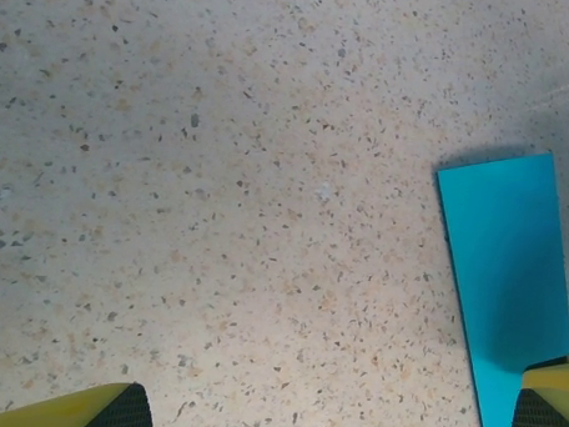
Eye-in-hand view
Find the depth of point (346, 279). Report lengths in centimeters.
Around 21.8 centimeters.
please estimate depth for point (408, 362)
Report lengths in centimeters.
The camera is 23.0 centimeters from point (408, 362).
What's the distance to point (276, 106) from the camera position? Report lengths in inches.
Its depth is about 8.3 inches.
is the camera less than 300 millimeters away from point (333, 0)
Yes.
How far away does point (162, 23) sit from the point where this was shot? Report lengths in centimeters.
Looks like 19.0 centimeters.
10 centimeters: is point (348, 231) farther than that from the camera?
Yes.
